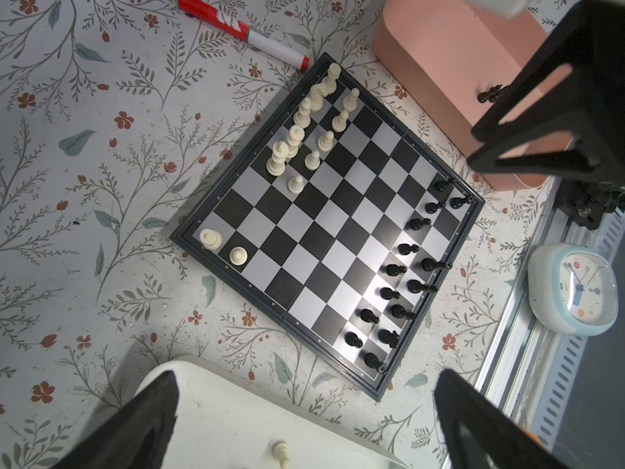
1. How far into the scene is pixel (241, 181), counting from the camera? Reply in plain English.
Maybe 25.6 cm.
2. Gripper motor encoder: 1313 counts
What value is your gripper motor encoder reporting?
1313 counts
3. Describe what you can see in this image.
A chessboard with white and black pieces sits on a floral-patterned surface, with a marker, a pink container, a white tray and a small round-faced clock around it.
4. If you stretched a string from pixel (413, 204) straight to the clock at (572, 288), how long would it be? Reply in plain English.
Around 22.1 cm, point to point.
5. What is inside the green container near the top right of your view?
The container near the top right is pink, not green, and a small black piece is in it.
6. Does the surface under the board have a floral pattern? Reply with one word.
Yes
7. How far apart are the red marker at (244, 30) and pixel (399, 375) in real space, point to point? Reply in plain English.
About 38.9 cm apart.
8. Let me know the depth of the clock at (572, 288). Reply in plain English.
Looks like 32.4 cm.
